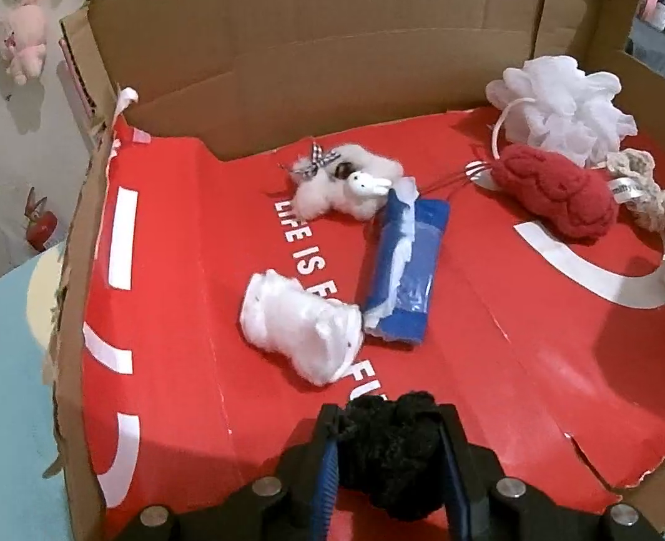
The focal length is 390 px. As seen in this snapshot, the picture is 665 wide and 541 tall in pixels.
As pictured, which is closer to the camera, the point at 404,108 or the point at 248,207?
the point at 248,207

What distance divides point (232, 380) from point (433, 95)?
0.226 m

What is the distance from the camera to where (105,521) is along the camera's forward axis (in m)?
0.067

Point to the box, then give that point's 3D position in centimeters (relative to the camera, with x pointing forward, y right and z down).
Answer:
(325, 42), at (19.8, -0.9, -13.5)

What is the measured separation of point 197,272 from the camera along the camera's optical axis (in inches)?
6.26

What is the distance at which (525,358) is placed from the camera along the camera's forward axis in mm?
138

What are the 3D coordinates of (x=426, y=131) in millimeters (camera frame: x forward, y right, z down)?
(244, 61, -96)

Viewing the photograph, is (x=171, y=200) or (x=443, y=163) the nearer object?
(x=171, y=200)

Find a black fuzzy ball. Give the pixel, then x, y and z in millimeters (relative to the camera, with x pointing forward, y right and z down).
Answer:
[391, 459], at (91, 15, 50)

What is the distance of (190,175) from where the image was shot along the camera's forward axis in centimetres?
19.8

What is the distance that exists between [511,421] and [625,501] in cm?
5.5

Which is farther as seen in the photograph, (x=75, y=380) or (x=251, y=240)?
(x=251, y=240)

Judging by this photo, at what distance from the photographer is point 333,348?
0.128 meters

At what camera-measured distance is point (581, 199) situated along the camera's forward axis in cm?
16.3

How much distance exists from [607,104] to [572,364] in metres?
0.177

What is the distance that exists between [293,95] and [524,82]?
142 millimetres

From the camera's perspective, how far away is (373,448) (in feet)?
0.315

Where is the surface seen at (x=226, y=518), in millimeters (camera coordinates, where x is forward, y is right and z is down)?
(64, -24, 49)

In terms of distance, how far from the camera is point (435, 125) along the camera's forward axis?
0.248 meters
